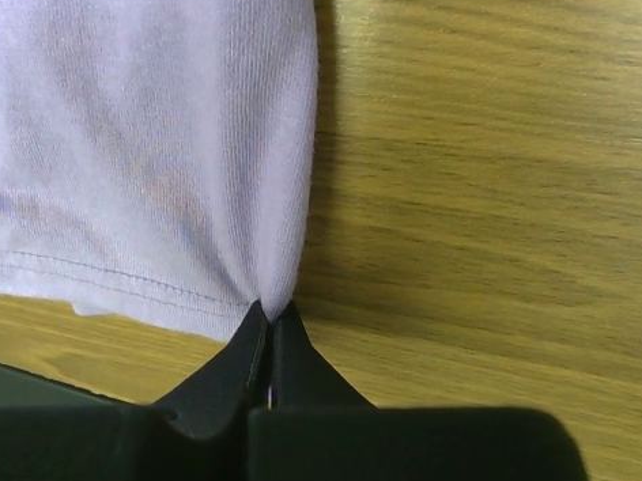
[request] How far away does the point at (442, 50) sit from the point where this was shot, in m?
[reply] In this image, the depth of the point at (442, 50) is roughly 0.093 metres.
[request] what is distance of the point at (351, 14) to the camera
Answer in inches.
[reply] The depth of the point at (351, 14) is 3.7 inches.
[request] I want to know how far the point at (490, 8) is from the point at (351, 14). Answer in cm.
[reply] From the point at (490, 8) to the point at (351, 14) it is 2.3 centimetres.
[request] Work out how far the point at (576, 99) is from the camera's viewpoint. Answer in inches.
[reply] The point at (576, 99) sits 3.6 inches from the camera.
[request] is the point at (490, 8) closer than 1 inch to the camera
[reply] Nope.
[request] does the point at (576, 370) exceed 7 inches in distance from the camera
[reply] Nope.
